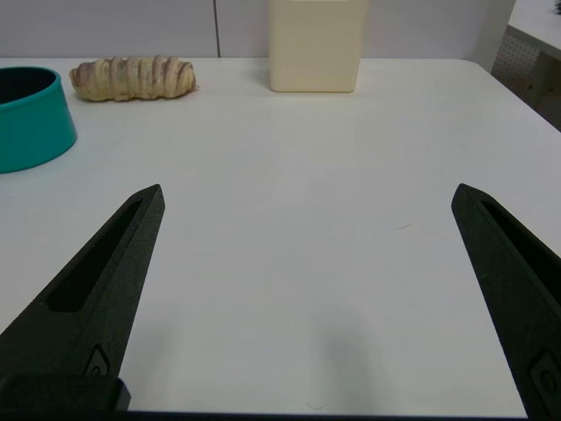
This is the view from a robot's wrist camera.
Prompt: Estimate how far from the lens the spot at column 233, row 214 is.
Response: 301 mm.

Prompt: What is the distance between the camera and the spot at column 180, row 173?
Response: 346 mm.

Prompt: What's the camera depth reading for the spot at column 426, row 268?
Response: 257 mm.

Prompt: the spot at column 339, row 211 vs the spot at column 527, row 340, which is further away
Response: The spot at column 339, row 211.

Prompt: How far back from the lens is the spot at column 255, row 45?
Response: 604 mm.

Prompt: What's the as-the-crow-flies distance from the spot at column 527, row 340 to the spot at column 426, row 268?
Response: 182 mm.

